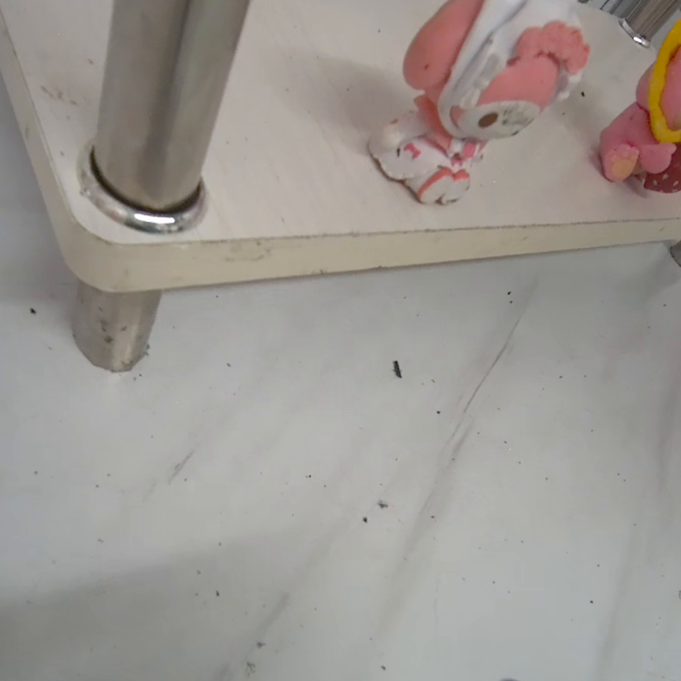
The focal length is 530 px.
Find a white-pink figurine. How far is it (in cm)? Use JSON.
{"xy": [495, 59], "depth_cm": 13.5}
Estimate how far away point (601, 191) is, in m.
0.248
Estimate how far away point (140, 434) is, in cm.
17.2
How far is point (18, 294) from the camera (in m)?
0.177
